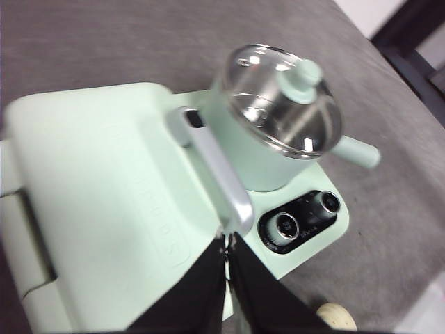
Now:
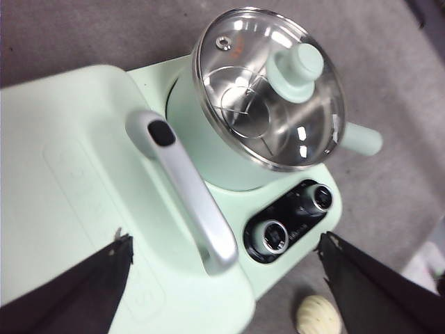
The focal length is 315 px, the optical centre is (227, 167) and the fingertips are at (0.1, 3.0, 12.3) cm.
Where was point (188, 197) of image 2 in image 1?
[215, 167]
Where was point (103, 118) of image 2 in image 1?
[149, 116]
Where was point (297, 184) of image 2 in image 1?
[307, 192]
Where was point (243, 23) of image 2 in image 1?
[256, 58]
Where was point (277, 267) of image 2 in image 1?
[290, 258]
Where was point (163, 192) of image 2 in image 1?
[192, 173]
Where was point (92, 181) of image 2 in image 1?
[139, 156]
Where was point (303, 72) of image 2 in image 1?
[306, 77]
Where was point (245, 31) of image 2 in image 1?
[258, 64]
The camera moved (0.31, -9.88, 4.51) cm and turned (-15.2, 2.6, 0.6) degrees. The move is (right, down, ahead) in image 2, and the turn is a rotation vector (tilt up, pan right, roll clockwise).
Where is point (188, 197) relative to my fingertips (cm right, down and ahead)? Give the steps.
Match in image 1: (215, 167)
Lens distortion: small
Without the rotation = (215, 167) rotated by (15.2, -2.6, -0.6) degrees = (199, 81)
Parallax in y = 81 - 197 = -116 px
Pixels from centre = 81 - 167 = -86 px
Depth = (focal length * move down - pixels from centre * move ahead) / parallax = (315 * (-9.88) - (-86) * 4.51) / (-116) = (-3112.2 - (-387.86)) / (-116) = -2724.34 / (-116) = 23.5 cm
Right of the camera = (x - centre x) * depth / focal length = (188 - 227) * 23.5 / 315 = -2.9 cm
Down from the camera = (y - centre y) * depth / focal length = (197 - 167) * 23.5 / 315 = 2.2 cm
From the fingertips = (right, down, depth) - fingertips = (-2.9, 2.2, 23.5) - (0.1, 3.0, 12.3) = (-3.0, -0.8, 11.2) cm
Between the fingers? no
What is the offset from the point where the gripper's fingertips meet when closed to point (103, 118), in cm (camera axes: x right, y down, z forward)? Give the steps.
Match in image 1: (149, 116)
Lens distortion: small
Without the rotation = (149, 116) rotated by (15.2, -2.6, -0.6) degrees = (125, 24)
Parallax in y = 24 - 118 = -94 px
Pixels from centre = 24 - 167 = -143 px
Depth = (focal length * move down - pixels from centre * move ahead) / parallax = (315 * (-9.88) - (-143) * 4.51) / (-94) = (-3112.2 - (-644.93)) / (-94) = -2467.27 / (-94) = 26.2 cm
Right of the camera = (x - centre x) * depth / focal length = (103 - 227) * 26.2 / 315 = -10.3 cm
Down from the camera = (y - centre y) * depth / focal length = (118 - 167) * 26.2 / 315 = -4.1 cm
From the fingertips = (right, down, depth) - fingertips = (-10.3, -4.1, 26.2) - (0.1, 3.0, 12.3) = (-10.4, -7.1, 13.9) cm
Between the fingers? no
